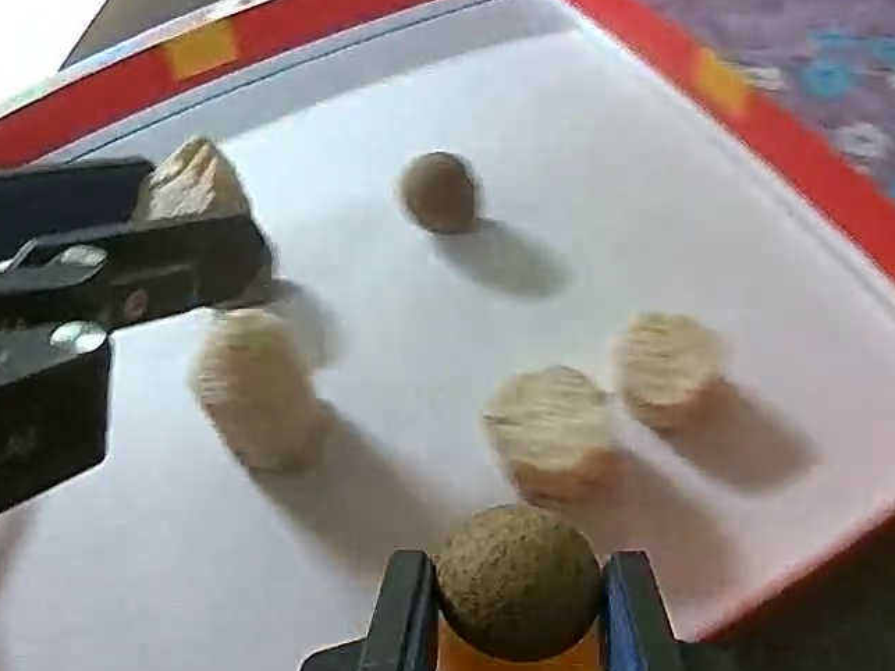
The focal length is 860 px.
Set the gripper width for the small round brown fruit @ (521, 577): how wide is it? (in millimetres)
roughly 21 mm

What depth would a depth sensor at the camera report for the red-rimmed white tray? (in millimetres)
roughly 175 mm

